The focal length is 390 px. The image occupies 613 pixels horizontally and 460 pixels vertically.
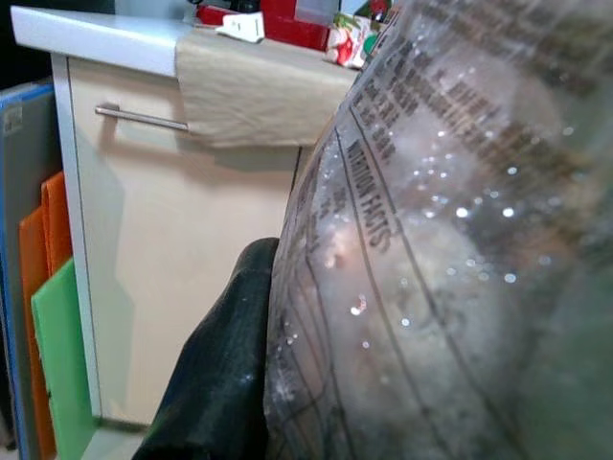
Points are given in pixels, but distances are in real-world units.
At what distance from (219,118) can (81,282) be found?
0.336 meters

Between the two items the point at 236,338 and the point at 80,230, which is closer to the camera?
the point at 236,338

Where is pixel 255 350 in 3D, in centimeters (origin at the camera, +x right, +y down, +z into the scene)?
(-0.8, 2.1, 6.4)

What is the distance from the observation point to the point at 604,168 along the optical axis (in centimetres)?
4.9

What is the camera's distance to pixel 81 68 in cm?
42.6

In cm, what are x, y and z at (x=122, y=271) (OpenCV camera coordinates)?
(-26.4, 6.6, 55.5)

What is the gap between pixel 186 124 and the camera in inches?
17.24

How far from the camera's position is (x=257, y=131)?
1.399ft

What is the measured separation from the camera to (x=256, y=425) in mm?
62

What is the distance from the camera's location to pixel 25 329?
1.713 ft

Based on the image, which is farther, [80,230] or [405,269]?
[80,230]

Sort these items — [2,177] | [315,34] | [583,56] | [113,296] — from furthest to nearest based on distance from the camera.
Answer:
[315,34]
[113,296]
[2,177]
[583,56]

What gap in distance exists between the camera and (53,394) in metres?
0.601

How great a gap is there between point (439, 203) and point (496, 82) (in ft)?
0.068

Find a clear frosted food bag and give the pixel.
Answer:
(449, 250)

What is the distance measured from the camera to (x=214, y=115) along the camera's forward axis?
0.421 metres

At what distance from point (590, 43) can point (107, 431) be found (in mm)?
917

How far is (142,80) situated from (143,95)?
0.017 m
